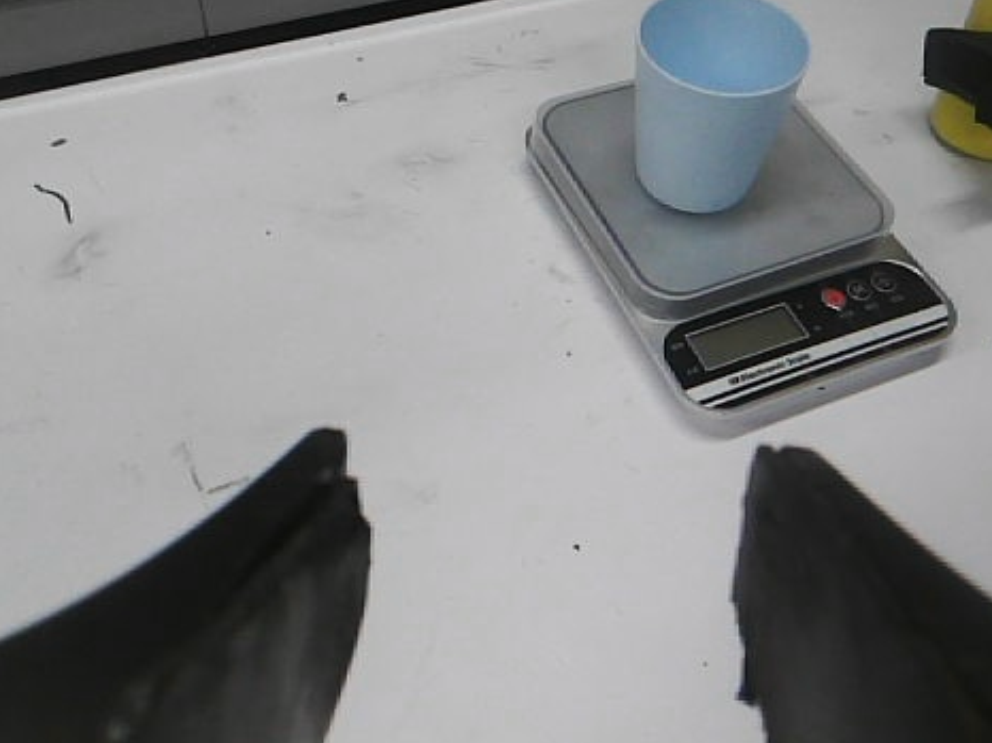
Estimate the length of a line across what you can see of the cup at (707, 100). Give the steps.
Physical size ~ 6.7 cm
Endpoints: (634, 97), (790, 104)
Apparent size = sqrt((790 - 634)**2 + (104 - 97)**2) = 156 px
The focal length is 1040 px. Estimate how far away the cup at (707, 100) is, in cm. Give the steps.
Distance from the camera = focal length * physical size / apparent size = 1040 * 6.7 / 156 = 44.7 cm
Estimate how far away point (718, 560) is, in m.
0.42
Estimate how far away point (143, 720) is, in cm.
6.8
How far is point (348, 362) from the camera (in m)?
0.47
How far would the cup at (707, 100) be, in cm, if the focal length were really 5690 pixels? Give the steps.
Distance from the camera = focal length * physical size / apparent size = 5690 * 6.7 / 156 = 244.4 cm
